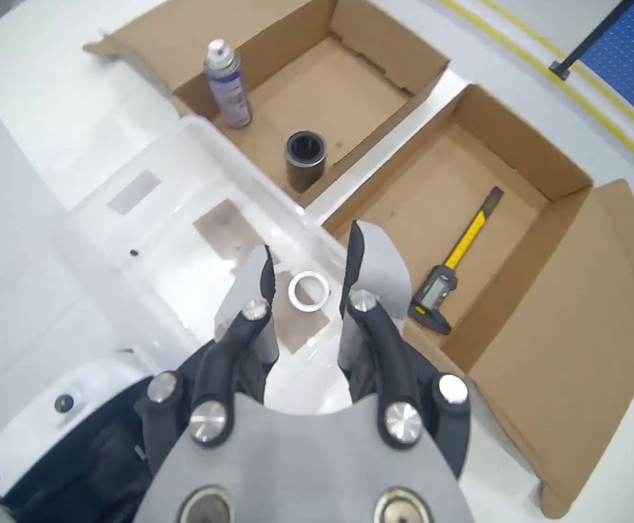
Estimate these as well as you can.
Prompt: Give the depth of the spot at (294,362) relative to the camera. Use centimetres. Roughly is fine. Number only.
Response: 31

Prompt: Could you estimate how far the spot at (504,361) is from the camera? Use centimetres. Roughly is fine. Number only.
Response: 27

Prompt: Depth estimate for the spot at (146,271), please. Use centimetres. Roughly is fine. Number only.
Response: 32

